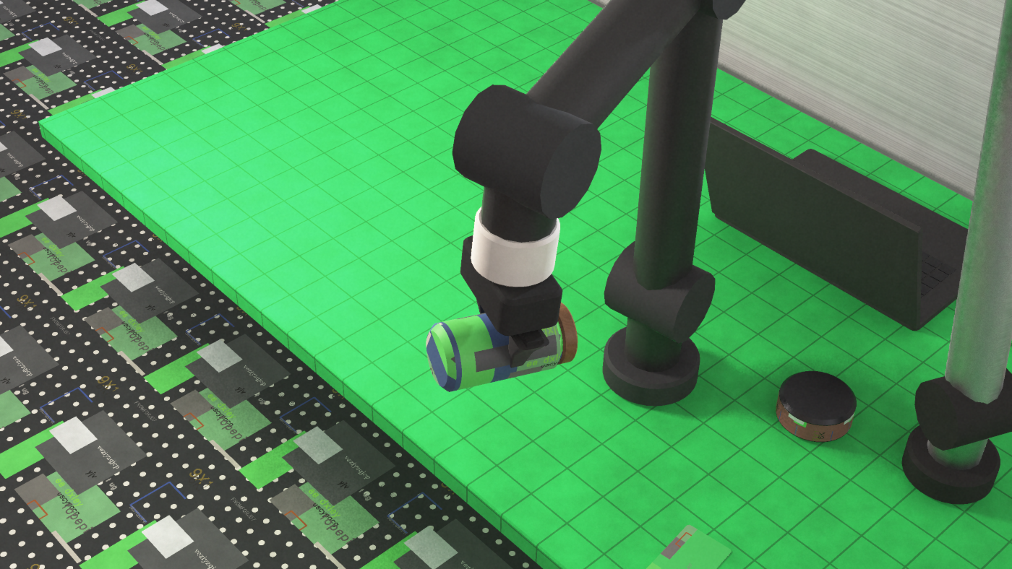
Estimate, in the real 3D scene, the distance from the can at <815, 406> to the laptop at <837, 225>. Approx. 0.23 meters
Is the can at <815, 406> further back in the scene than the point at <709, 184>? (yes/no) No
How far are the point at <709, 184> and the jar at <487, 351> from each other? Approx. 0.64 meters
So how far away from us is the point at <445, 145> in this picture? Approx. 1.95 meters
